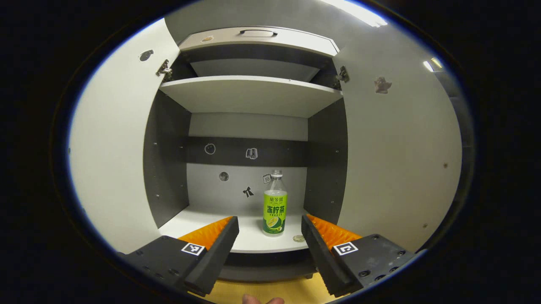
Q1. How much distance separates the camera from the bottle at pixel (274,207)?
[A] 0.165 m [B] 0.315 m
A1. [B]

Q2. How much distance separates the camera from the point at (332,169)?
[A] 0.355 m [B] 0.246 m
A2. [A]

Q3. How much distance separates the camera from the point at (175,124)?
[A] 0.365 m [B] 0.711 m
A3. [A]

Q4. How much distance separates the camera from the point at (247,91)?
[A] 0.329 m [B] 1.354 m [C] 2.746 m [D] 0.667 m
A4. [A]

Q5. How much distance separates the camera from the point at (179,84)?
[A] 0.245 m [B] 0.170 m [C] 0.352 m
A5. [A]

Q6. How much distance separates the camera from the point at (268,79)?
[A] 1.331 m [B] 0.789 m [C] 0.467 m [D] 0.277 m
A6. [D]

